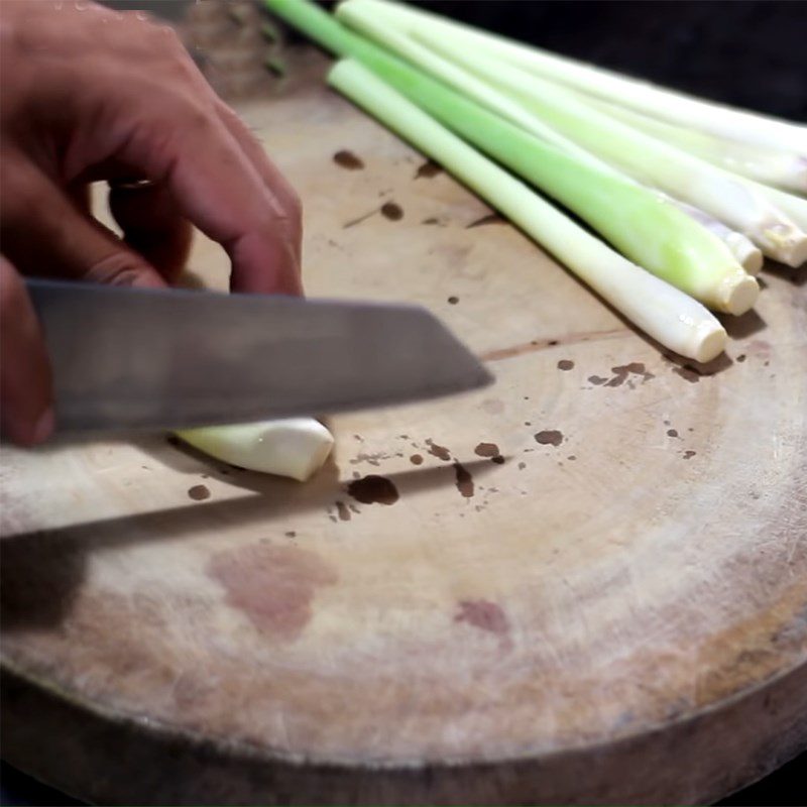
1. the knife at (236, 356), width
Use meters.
Around 0.039 m.
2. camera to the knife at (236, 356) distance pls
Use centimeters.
Around 49.0 cm.
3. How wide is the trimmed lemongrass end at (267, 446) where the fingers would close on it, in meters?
Around 0.017 m.
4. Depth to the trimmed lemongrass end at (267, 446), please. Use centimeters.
Around 52.5 cm.
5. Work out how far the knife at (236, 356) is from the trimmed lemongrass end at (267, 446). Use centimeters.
Around 4.6 cm.
